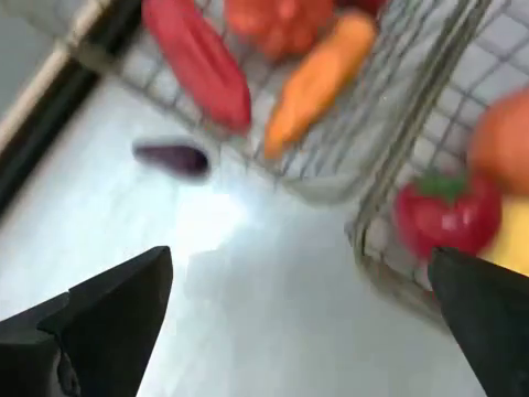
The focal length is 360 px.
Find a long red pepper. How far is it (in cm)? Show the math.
Position in the image: (209, 75)
Edge pixels: (176, 77), (224, 46)
Apparent size = √((224 - 176)² + (77 - 46)²) = 57 px
Actual size ≈ 4.4 cm
Depth = focal length · actual size / apparent size = 360 · 4.4 / 57 = 27.8 cm
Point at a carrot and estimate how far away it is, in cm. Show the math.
Position in the image: (328, 70)
Edge pixels: (297, 69), (333, 100)
Apparent size = √((333 - 297)² + (100 - 69)²) = 48 px
Actual size ≈ 3.4 cm
Depth = focal length · actual size / apparent size = 360 · 3.4 / 48 = 25.5 cm
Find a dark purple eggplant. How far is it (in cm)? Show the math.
Position in the image: (182, 159)
Edge pixels: (134, 150), (208, 165)
Apparent size = √((208 - 134)² + (165 - 150)²) = 76 px
Actual size ≈ 5.7 cm
Depth = focal length · actual size / apparent size = 360 · 5.7 / 76 = 27.0 cm
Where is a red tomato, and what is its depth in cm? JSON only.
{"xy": [446, 204], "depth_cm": 22.3}
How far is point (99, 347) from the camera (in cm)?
7.0
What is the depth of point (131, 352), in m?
0.082
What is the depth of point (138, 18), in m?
0.277
